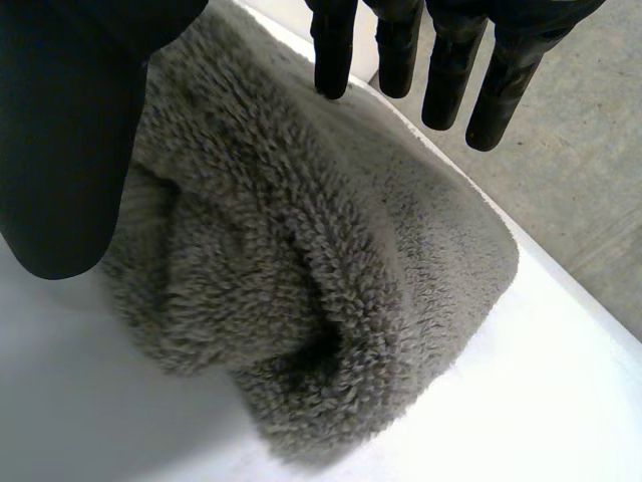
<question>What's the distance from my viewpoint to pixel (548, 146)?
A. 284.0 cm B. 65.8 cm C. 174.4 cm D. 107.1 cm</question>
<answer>B</answer>
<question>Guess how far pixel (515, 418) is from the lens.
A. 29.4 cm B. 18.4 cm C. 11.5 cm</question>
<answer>B</answer>
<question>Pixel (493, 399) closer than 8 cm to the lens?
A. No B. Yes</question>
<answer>A</answer>
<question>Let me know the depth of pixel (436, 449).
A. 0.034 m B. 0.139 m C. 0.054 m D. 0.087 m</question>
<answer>B</answer>
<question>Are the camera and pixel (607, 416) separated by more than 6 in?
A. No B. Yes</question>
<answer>B</answer>
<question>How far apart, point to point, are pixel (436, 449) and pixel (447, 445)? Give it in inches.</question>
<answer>0.3 in</answer>
